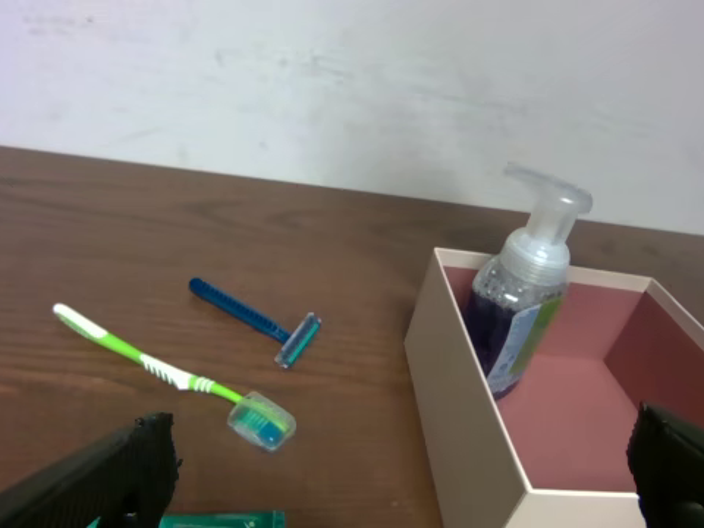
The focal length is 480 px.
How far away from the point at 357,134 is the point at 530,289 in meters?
0.351

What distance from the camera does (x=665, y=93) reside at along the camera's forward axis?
0.606 m

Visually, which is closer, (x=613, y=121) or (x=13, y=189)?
(x=13, y=189)

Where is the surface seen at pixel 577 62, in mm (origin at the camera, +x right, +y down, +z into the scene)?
(281, -252, 571)

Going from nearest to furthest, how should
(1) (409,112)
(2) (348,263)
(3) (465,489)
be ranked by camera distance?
1. (3) (465,489)
2. (2) (348,263)
3. (1) (409,112)

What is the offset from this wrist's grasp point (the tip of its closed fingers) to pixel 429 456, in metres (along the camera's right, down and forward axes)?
(0.042, 0.090, 0.207)

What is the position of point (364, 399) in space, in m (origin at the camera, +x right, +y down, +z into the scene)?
(0.009, 0.095, 0.335)

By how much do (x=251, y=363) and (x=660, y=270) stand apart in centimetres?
55.8

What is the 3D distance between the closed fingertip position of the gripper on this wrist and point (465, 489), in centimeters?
17.6

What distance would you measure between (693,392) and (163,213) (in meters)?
0.491

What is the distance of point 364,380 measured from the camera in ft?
1.148

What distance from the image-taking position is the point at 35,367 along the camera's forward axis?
31.4 centimetres

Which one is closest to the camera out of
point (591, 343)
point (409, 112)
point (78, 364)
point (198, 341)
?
point (78, 364)

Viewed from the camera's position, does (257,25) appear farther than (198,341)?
Yes

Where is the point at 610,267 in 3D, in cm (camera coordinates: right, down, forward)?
(33.2, 0.5, 58.4)

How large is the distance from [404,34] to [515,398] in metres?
0.408

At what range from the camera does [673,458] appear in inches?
2.95

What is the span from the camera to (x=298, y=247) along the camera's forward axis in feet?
1.609

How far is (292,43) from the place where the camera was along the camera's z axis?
0.526 metres

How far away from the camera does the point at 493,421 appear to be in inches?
8.67

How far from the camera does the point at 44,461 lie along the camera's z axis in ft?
0.862

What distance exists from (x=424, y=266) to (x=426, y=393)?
202mm

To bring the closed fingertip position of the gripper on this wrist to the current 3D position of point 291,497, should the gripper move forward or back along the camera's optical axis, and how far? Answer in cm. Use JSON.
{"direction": "forward", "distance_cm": 17.0}

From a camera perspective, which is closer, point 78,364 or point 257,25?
point 78,364

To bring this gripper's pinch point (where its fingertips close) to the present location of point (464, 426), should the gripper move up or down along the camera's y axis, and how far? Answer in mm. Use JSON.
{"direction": "down", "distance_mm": 54}

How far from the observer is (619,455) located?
32.5 cm

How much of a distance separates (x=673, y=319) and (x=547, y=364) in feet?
0.345
